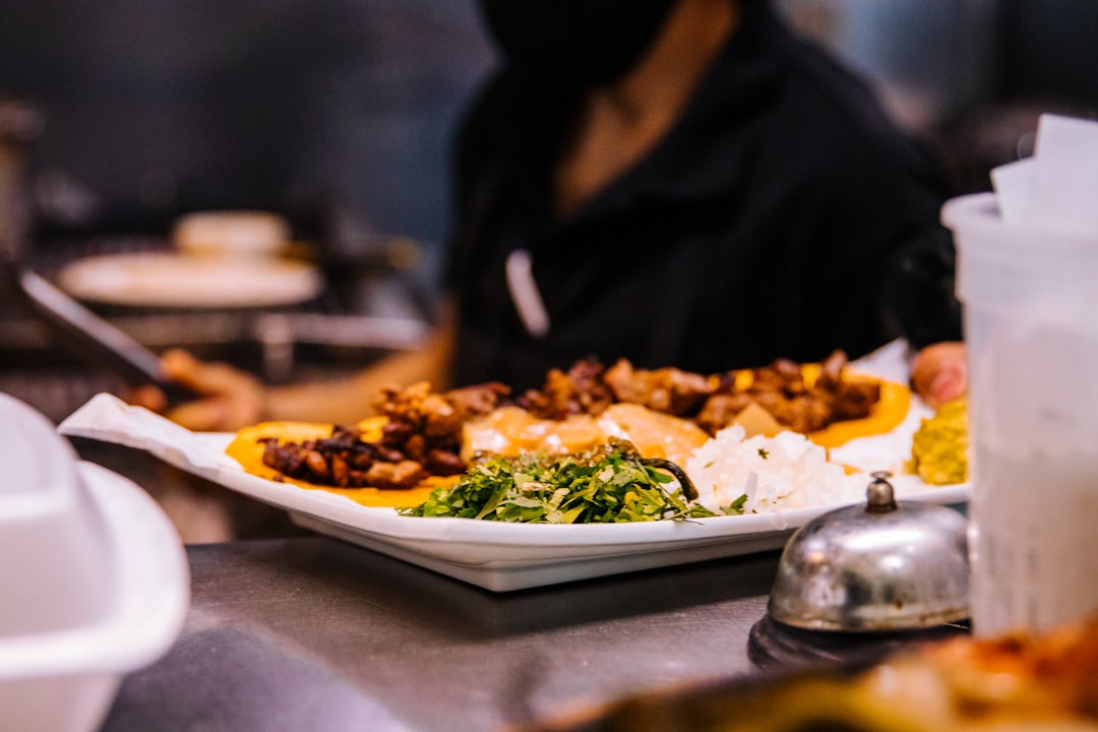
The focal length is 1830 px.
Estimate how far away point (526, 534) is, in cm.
62.8
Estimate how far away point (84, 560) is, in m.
0.52
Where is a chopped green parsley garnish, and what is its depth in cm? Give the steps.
Pixel: (562, 491)
Endpoints: (400, 510), (710, 510)
Size in pixels = 710 - 400 = 310 px
Actual size ≈ 11.2 cm
Distance from the camera = focal length · actual size / size in pixels = 1830 · 11.2 / 310 = 66.1 cm
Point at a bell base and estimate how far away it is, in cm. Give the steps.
Pixel: (834, 644)
Endpoints: (748, 650), (968, 632)
Size in pixels = √((968 - 748)² + (650 - 632)²) = 221 px
Actual size ≈ 7.1 cm
Distance from the camera = focal length · actual size / size in pixels = 1830 · 7.1 / 221 = 58.8 cm
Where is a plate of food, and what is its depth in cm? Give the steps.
Pixel: (566, 468)
Endpoints: (59, 428), (962, 487)
Size in pixels = √((962 - 59)² + (487 - 428)²) = 905 px
Actual size ≈ 35.1 cm
Distance from the camera = focal length · actual size / size in pixels = 1830 · 35.1 / 905 = 71.0 cm
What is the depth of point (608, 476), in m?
0.67
